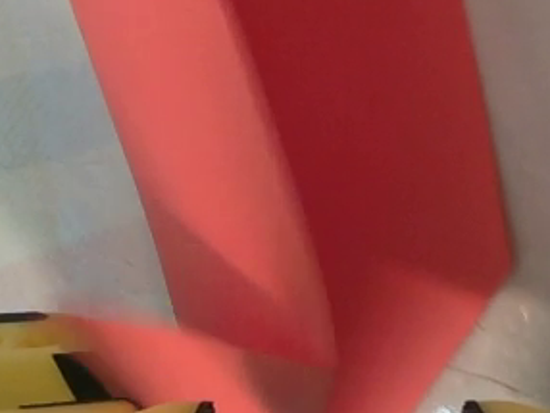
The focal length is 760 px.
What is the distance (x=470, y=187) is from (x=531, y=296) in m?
0.02

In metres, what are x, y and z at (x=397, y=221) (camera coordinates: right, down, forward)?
(0.015, 0.002, 0.092)

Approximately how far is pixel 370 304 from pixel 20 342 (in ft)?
0.36

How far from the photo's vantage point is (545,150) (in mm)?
84

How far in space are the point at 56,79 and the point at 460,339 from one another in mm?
132

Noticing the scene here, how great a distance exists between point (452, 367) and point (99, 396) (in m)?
0.09

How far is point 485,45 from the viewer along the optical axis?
0.09 meters

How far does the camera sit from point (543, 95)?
0.08 metres

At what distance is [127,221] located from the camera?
0.608 feet

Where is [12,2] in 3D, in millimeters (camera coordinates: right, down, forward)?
(-70, -54, 202)

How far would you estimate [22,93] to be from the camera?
0.22 meters

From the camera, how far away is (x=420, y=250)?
93 mm

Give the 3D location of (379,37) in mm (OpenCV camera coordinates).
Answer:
(12, -20, 87)

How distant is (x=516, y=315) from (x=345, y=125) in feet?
0.11

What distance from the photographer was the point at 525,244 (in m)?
0.09

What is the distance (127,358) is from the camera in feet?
0.53

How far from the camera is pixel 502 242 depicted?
93 millimetres
